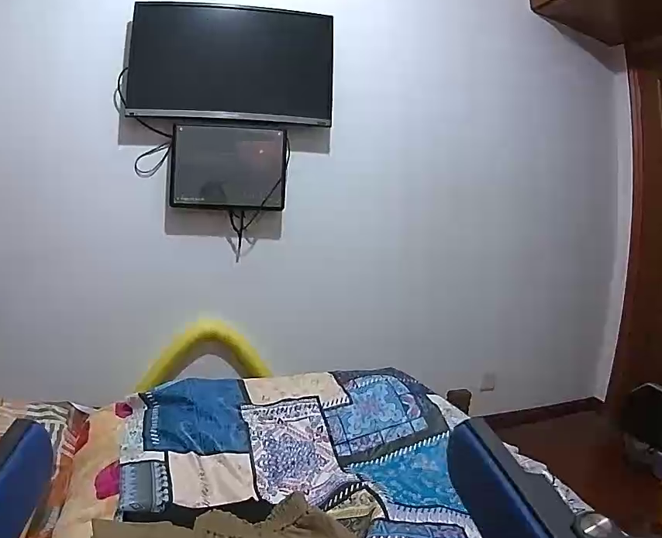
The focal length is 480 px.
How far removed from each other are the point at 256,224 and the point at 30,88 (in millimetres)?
980

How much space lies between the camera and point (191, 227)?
1614 millimetres

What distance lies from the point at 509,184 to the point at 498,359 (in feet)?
2.61

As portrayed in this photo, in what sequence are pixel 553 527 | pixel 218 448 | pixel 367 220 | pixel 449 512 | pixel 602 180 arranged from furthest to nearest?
1. pixel 602 180
2. pixel 367 220
3. pixel 218 448
4. pixel 449 512
5. pixel 553 527

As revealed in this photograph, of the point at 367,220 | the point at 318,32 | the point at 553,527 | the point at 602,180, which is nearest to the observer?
the point at 553,527

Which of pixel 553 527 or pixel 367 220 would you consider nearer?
pixel 553 527

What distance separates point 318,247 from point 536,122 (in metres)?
1.23

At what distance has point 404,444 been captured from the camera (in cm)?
87.9

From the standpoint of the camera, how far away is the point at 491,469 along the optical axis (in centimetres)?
10.1

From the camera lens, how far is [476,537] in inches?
22.77

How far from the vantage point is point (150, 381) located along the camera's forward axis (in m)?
1.61

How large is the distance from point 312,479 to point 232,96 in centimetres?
125.4

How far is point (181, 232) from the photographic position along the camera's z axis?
63.15 inches

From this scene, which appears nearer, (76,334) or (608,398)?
(76,334)

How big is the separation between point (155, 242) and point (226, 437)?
0.95 metres

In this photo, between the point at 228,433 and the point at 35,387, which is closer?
the point at 228,433

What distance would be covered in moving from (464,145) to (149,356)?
1513 millimetres

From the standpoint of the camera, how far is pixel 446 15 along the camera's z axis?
1.82m

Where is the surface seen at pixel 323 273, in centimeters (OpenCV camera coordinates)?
(-2.7, 1.5, 178.4)

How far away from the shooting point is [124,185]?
1.52 m

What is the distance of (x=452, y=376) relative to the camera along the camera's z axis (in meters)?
2.04

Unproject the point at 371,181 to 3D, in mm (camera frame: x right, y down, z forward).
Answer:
(160, -334, 1798)

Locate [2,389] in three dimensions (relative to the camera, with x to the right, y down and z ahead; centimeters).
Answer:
(-122.2, 45.5, 144.3)
